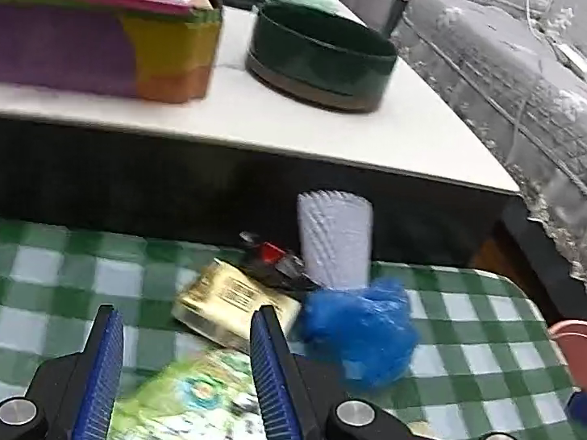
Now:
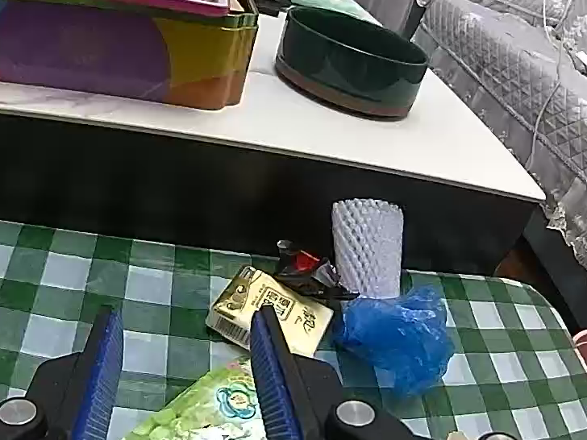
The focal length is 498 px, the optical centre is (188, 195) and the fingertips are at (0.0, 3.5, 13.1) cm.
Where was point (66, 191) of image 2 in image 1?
[37, 186]
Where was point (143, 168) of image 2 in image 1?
[110, 163]
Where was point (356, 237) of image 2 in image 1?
[322, 229]
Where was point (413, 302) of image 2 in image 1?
[375, 293]
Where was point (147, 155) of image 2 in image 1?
[114, 150]
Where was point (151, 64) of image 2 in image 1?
[119, 61]
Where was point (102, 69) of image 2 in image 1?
[72, 67]
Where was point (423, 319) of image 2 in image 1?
[385, 309]
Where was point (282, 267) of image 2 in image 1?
[248, 258]
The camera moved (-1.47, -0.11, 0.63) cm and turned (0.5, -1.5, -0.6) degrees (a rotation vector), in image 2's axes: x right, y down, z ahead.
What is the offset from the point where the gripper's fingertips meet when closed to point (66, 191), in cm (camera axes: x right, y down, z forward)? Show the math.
Same point in image 1: (37, 186)
Lens distortion: too large to triangulate
Depth ≈ 35.9 cm
Right of the camera ≈ -9.0 cm
Down from the camera ≈ -0.3 cm
From the fingertips = (right, down, depth) - fingertips = (-9.0, -0.3, 35.9) - (0.0, 3.5, 13.1) = (-9.0, -3.8, 22.8) cm
Between the fingers? no
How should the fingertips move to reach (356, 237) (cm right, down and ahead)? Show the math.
Same point in image 1: (322, 229)
Lens distortion: too large to triangulate
Depth ≈ 33.9 cm
Right of the camera ≈ 12.0 cm
Down from the camera ≈ 3.0 cm
From the fingertips = (right, down, depth) - fingertips = (12.0, 3.0, 33.9) - (0.0, 3.5, 13.1) = (12.0, -0.5, 20.8) cm
Between the fingers? no
